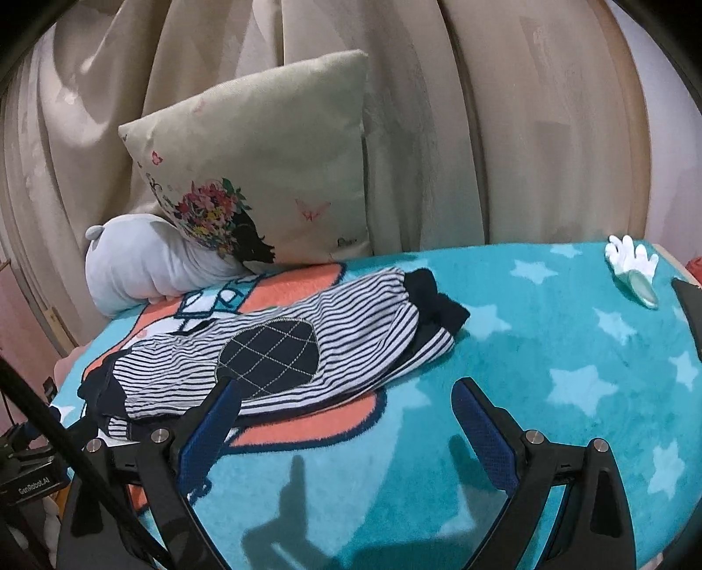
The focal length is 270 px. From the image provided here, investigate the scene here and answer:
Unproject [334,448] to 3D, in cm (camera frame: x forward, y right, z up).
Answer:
(16.0, -0.9, -9.8)

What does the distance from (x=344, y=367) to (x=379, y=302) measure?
61 millimetres

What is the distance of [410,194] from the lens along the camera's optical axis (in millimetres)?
344

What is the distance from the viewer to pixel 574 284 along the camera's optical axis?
226mm

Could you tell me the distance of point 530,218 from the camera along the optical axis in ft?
1.023

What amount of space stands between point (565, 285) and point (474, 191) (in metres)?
0.165

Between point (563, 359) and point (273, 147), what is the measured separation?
0.336m

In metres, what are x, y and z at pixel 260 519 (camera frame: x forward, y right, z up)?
(0.121, -0.054, -0.137)

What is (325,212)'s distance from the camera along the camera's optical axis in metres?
0.316

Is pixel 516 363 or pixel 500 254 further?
pixel 500 254

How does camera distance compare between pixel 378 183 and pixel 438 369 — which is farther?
pixel 378 183

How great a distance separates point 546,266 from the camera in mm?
262

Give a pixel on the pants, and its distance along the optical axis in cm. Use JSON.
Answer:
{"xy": [281, 351], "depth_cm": 23.9}

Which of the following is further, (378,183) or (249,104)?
(378,183)

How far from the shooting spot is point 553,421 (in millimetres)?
127

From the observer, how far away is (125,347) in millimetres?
339

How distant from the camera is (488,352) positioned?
195 mm

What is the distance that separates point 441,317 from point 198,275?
382mm
